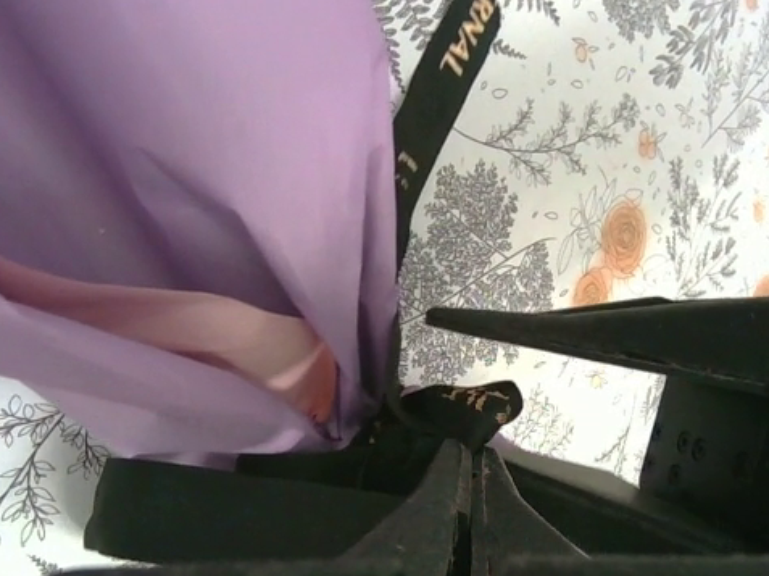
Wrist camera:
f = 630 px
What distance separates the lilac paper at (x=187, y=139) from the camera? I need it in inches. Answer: Roughly 5.5 inches from the viewpoint.
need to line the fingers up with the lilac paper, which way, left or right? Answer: Left, as far as I can tell.
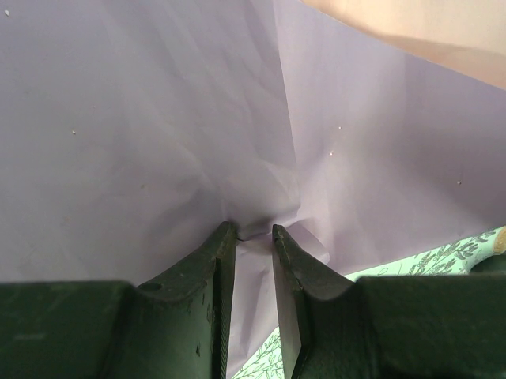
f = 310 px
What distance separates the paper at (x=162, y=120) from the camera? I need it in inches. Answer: Roughly 4.9 inches from the viewpoint.
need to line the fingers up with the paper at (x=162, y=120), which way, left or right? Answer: Left, as far as I can tell.
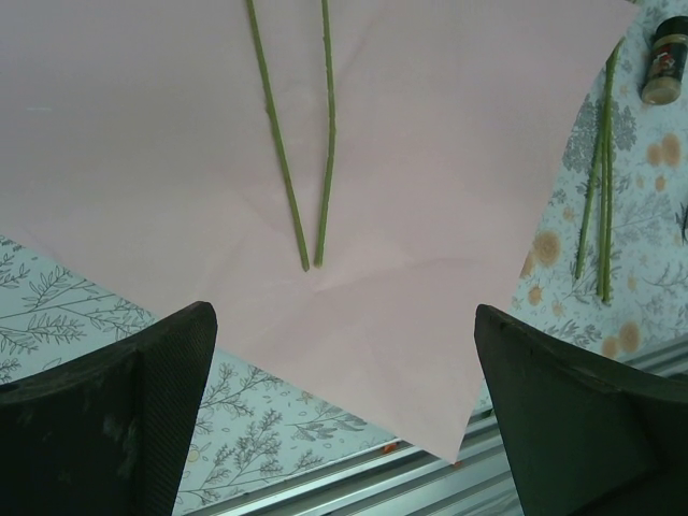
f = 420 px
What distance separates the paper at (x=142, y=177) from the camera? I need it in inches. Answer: Roughly 11.6 inches from the viewpoint.
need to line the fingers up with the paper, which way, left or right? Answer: Left, as far as I can tell.
